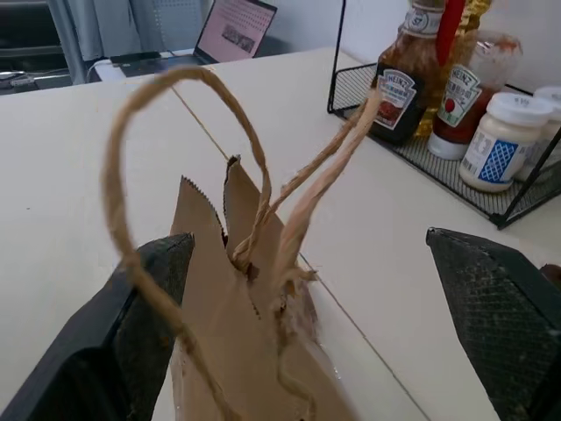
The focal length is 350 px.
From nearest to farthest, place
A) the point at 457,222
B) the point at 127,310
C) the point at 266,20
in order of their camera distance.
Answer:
the point at 127,310 → the point at 457,222 → the point at 266,20

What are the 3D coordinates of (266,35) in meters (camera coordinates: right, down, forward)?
(-0.030, -0.469, 0.935)

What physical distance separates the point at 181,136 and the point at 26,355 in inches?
11.64

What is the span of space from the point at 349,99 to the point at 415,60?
16.1 centimetres

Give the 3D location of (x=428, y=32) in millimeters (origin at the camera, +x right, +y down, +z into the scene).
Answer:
(173, -201, 394)

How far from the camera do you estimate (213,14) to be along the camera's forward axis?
1.01 meters

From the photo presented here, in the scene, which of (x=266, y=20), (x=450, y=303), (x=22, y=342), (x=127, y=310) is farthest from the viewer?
(x=266, y=20)

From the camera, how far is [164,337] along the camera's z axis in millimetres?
76

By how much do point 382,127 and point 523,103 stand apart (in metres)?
0.15

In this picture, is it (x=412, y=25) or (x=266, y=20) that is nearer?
(x=412, y=25)

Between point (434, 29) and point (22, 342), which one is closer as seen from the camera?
point (22, 342)

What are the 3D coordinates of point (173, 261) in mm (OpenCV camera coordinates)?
(-26, 13, 87)

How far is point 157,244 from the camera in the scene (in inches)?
3.36

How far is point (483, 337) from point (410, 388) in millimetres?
186

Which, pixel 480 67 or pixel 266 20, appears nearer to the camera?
pixel 480 67

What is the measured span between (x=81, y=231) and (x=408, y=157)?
384 mm

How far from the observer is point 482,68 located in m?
0.38

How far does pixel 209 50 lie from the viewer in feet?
3.32

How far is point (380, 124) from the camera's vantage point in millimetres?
460

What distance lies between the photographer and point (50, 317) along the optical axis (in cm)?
25.5

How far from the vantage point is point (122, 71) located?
90.0 cm

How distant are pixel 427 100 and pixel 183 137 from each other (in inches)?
12.24

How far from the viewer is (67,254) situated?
300 mm
